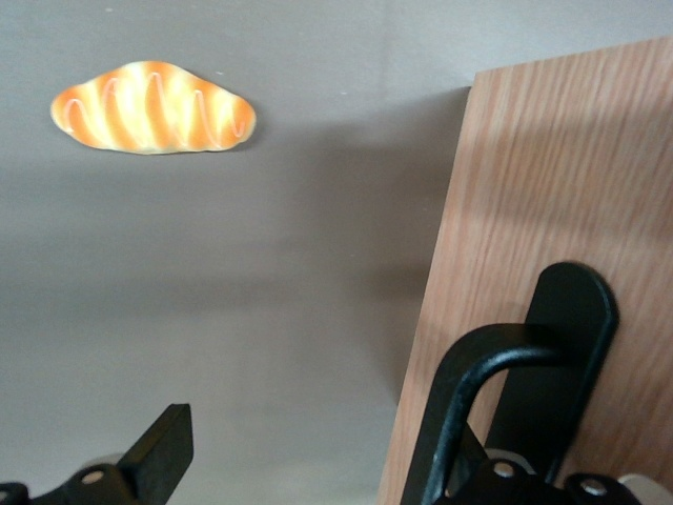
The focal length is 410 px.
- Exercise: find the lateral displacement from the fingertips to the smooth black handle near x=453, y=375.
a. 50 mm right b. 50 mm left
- a. 50 mm right
